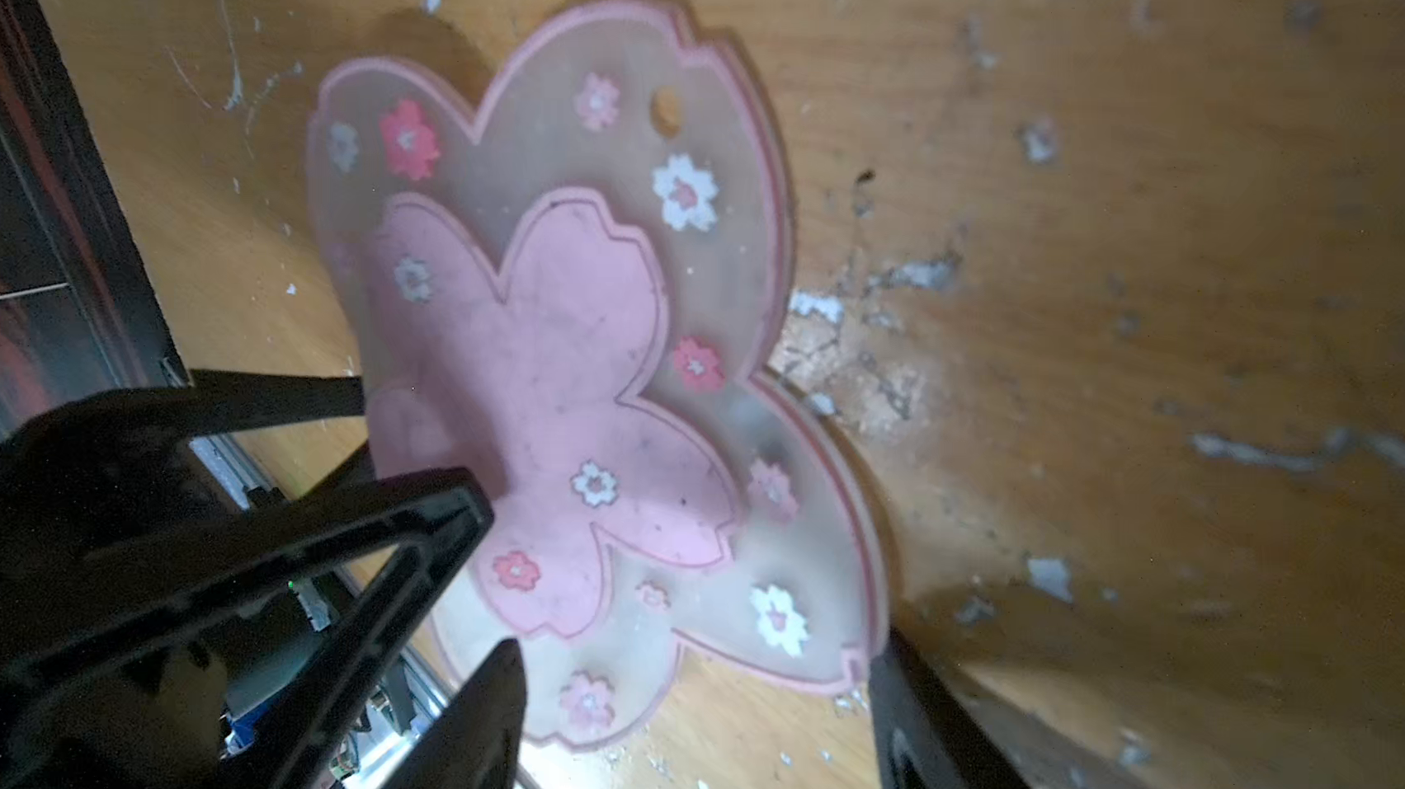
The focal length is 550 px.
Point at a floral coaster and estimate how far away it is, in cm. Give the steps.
Position in the image: (557, 237)
Opposite edges: (514, 55), (669, 684)
Apparent span = sqrt((669 - 514)^2 + (684 - 55)^2) = 648 px
Actual span: about 13.2 cm
Distance = focal length * actual span / apparent span = 550 * 13.2 / 648 = 11.2 cm
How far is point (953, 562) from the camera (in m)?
0.080
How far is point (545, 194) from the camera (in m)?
0.106
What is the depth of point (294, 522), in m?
0.097
